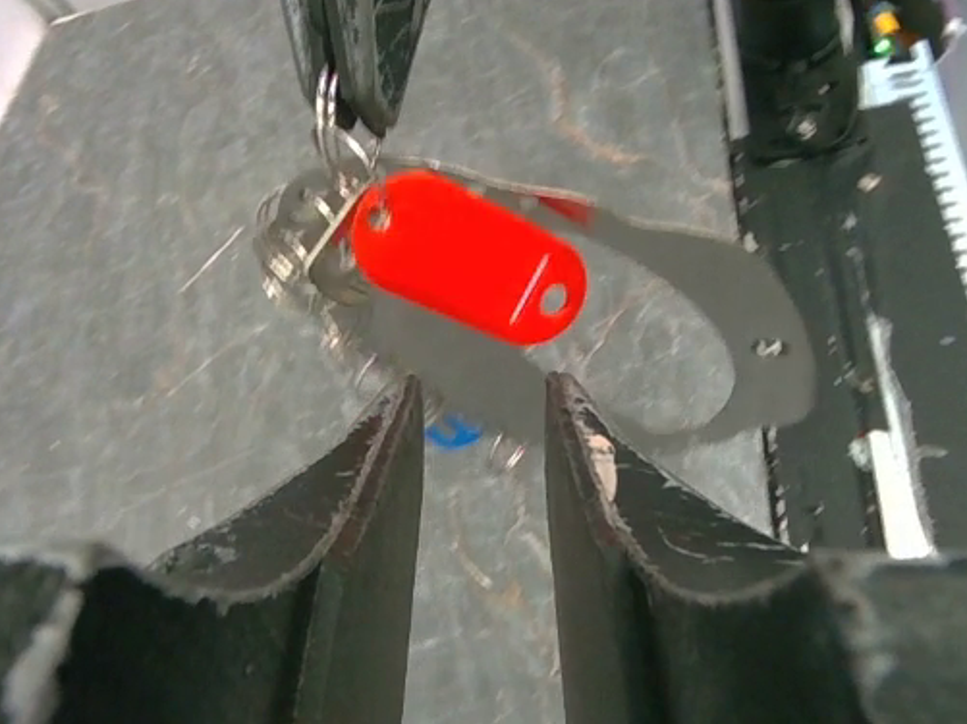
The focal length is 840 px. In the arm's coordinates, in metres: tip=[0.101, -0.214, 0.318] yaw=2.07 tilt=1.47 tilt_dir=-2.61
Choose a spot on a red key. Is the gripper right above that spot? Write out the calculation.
Red key: pixel (452, 253)
Where the gripper would land: (703, 666)
Offset right in the image ≈ 0.001 m
Offset up in the image ≈ 0.020 m
Image right, in the arm's axes = (cos(yaw), sin(yaw)) = (cos(2.07), sin(2.07)) = (-0.479, 0.878)
Image up, in the arm's axes = (-sin(yaw), cos(yaw)) = (-0.878, -0.479)
Move = offset right · image right + offset up · image up = 0.001 · (-0.479, 0.878) + 0.020 · (-0.878, -0.479) = (-0.018, -0.009) m
Goal = tip + move = (0.101, -0.214) + (-0.018, -0.009) = (0.083, -0.223) m
Length of the move = √((-0.018)² + (-0.009)²) = 0.02012 m
Lined up (within 0.02 m)? 0.02012 ≥ 0.02, so no
